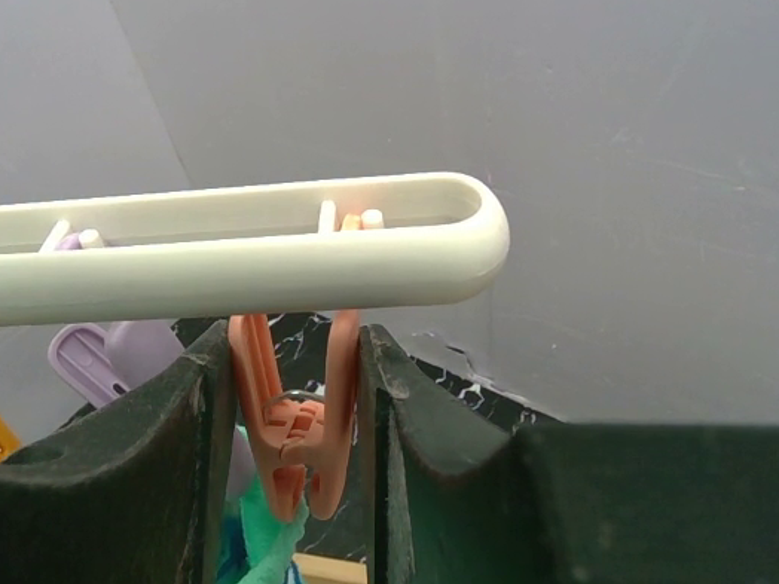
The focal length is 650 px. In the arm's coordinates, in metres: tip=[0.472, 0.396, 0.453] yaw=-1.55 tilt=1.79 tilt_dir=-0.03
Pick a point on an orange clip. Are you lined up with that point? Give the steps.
Orange clip: at (299, 428)
Going straight down, the gripper lands at: (295, 336)
Offset right in the image: about -0.002 m
Offset up in the image: about -0.014 m
Image right, in the arm's axes = (cos(yaw), sin(yaw)) = (cos(-1.55), sin(-1.55)) = (0.021, -1.000)
Image up, in the arm's axes = (-sin(yaw), cos(yaw)) = (1.000, 0.021)
Move = offset right * image right + offset up * image up = -0.002 * (0.021, -1.000) + (-0.014) * (1.000, 0.021) = (-0.014, 0.002) m
Goal = tip + move = (0.472, 0.396) + (-0.014, 0.002) = (0.458, 0.398) m
Length of the move = sqrt((-0.014)^2 + 0.002^2) = 0.014 m
Lined up (within 0.02 m)? 0.014 < 0.02, so yes
